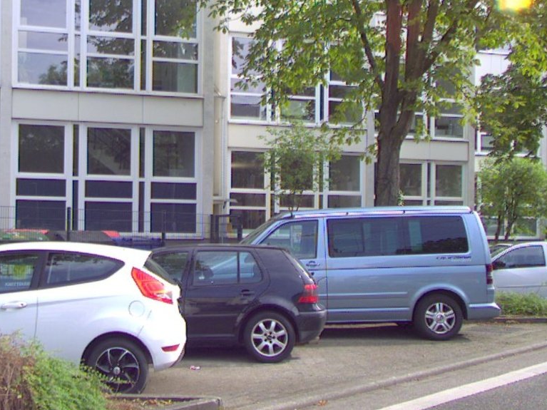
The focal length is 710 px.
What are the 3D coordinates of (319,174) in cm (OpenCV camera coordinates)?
(145, -100, 2521)

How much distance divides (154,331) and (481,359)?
4713mm

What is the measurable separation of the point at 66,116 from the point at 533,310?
1130 cm

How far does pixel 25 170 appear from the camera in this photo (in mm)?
21464

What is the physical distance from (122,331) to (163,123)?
505 inches

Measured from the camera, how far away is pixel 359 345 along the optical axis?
10086 millimetres

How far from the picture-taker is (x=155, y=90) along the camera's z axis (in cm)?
1879

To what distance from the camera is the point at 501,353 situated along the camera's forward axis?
9.86 m

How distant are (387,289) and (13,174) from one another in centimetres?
1041

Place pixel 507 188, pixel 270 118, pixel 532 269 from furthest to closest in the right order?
pixel 507 188, pixel 270 118, pixel 532 269

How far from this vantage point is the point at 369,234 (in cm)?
1111

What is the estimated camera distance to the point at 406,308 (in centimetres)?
1117

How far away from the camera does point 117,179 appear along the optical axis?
1840 cm

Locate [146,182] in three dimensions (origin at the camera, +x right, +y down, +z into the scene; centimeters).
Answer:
(-337, -60, 1867)

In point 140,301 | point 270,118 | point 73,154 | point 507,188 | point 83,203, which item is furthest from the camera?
point 507,188

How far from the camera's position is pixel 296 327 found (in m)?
8.78

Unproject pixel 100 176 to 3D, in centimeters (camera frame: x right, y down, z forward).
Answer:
(-452, -73, 1813)

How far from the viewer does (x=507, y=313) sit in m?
13.6

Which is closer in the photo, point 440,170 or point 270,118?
point 270,118

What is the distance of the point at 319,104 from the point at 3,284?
19808mm

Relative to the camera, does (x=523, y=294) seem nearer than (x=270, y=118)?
Yes

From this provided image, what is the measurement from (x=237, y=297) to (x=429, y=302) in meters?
3.64

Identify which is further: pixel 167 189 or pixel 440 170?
pixel 440 170
